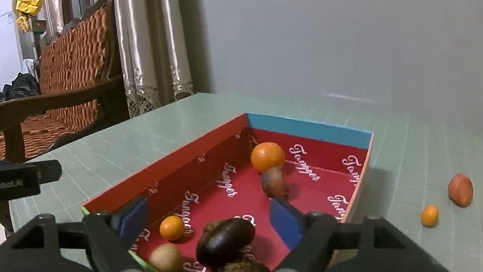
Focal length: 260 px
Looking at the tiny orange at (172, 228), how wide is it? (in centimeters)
approx. 2.1 cm
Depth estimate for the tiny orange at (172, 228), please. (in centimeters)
approx. 21.1 cm
